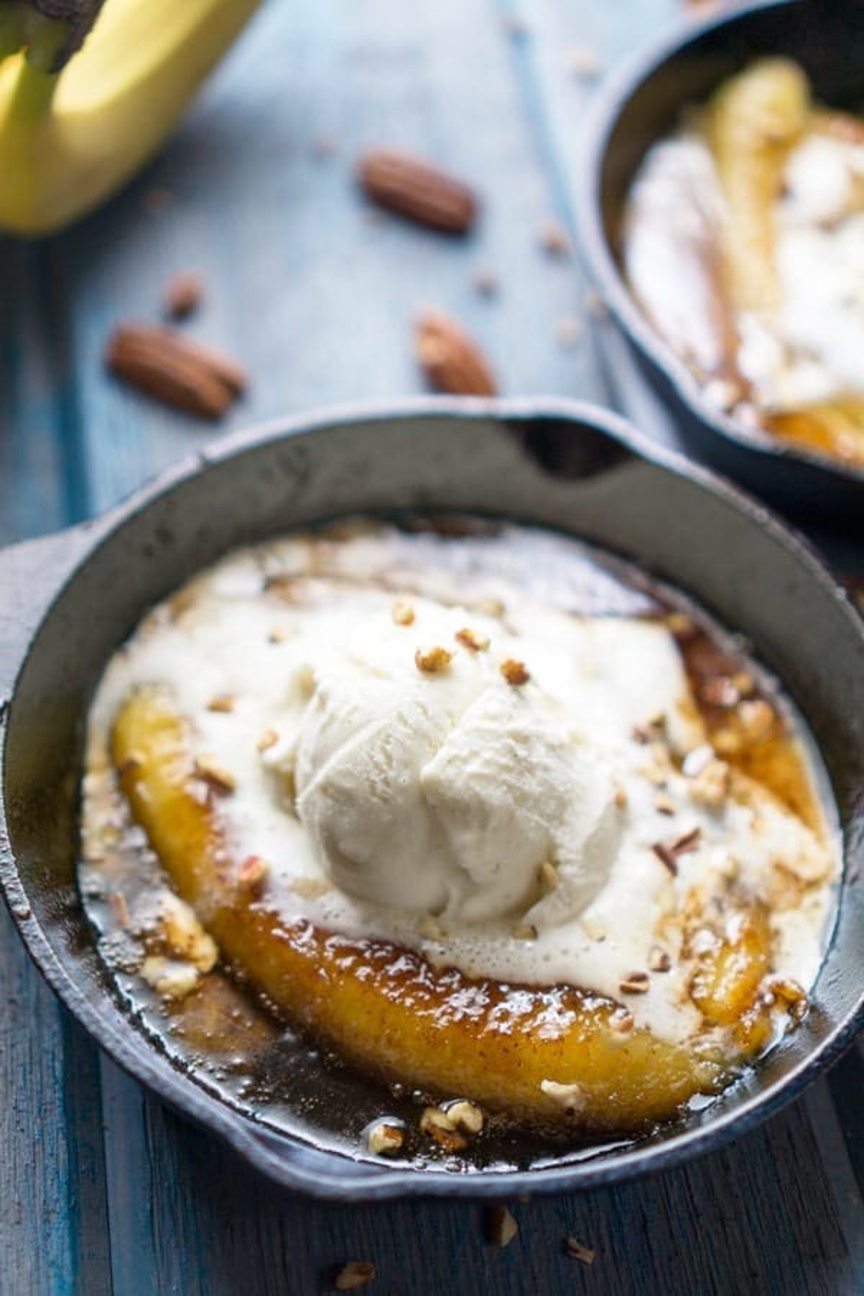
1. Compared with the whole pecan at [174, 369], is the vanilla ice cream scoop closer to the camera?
Yes
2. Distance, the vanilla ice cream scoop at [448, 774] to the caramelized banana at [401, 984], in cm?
Estimated: 3.8 cm.
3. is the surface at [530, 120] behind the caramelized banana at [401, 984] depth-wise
Yes
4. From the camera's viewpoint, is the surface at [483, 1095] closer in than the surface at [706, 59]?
Yes
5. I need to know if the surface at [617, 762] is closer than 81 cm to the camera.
Yes
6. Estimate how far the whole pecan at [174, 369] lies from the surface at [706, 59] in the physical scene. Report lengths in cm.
They're about 16.1 cm apart.
